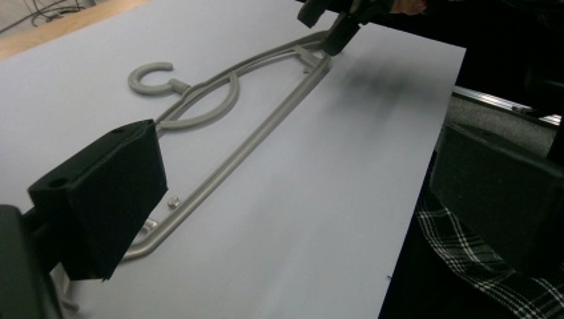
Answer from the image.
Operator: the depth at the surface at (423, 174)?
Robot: around 28.3 cm
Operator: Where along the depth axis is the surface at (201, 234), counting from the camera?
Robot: around 22.6 cm
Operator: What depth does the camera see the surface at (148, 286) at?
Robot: around 19.8 cm
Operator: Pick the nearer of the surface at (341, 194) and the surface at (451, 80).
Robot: the surface at (341, 194)
